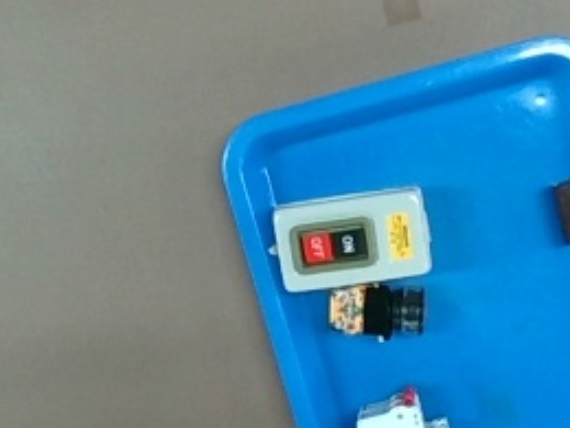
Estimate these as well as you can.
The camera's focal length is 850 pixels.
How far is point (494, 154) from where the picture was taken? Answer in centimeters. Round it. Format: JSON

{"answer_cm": 59}

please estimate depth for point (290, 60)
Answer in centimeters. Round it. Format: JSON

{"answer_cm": 61}

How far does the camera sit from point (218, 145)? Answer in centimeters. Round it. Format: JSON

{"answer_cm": 62}

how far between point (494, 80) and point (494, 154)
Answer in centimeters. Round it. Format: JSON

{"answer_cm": 5}

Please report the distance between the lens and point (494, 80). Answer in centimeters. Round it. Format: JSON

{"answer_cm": 58}

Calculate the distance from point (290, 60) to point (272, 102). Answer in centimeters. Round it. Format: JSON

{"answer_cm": 3}

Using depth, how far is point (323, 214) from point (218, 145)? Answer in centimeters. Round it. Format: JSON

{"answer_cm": 11}

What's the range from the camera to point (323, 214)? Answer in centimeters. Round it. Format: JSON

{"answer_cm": 56}

